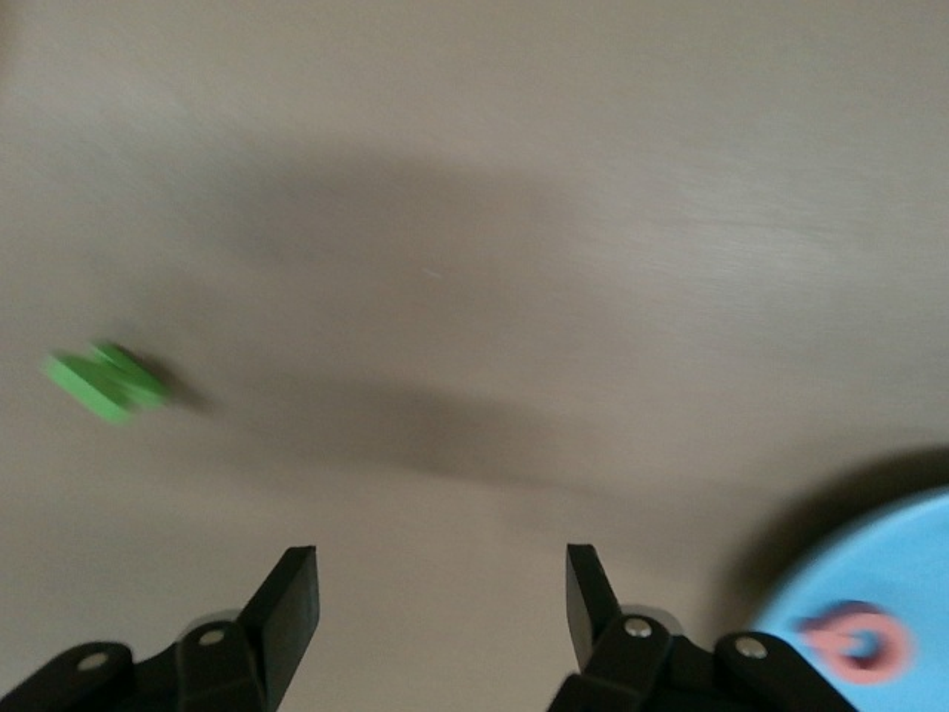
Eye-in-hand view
Query: How should the TCP move vertically in its camera image, up or down, to point straight at the green letter seen at 106,381?
A) down B) up
Result: B
Query: What lateral offset separates the green letter seen at 106,381 from the gripper's fingertips?
A) left by 13 centimeters B) right by 13 centimeters
Result: A
Query: What's the horizontal offset of the blue plate seen at 890,573 from the tool tip in this view?
A) right by 17 centimeters B) left by 17 centimeters
Result: A
